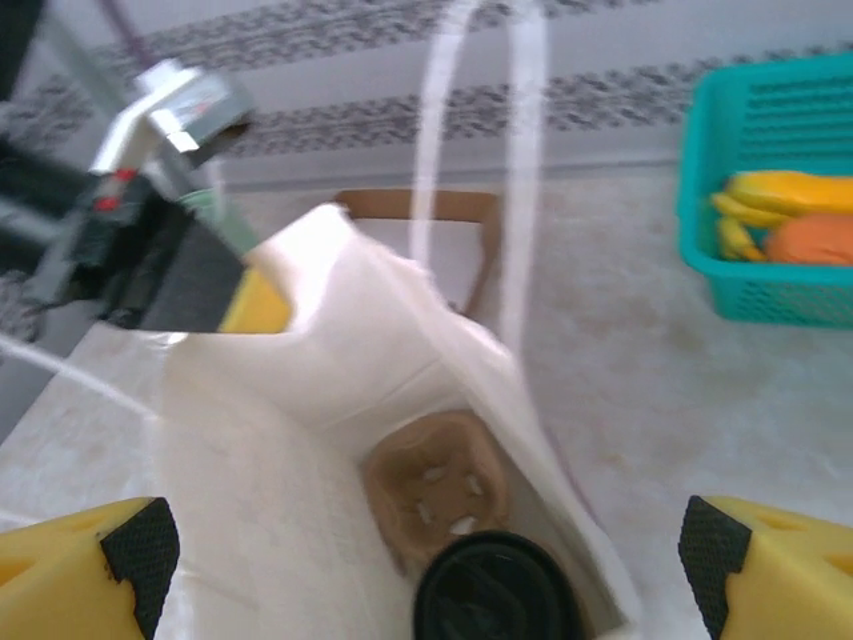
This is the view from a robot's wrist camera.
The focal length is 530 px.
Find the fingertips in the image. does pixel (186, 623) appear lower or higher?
lower
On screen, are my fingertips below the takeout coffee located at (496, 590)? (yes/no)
no
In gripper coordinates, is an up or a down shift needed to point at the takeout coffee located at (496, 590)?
down
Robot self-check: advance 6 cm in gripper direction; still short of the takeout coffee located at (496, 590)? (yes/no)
yes
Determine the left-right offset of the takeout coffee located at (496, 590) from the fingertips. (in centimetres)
3.7 right
